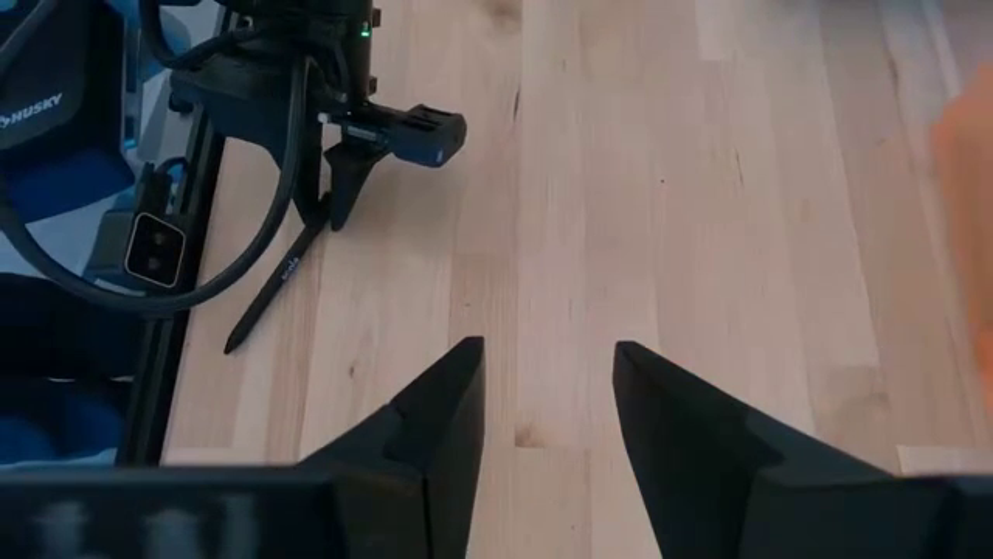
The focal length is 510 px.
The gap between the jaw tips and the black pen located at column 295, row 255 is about thirty centimetres.
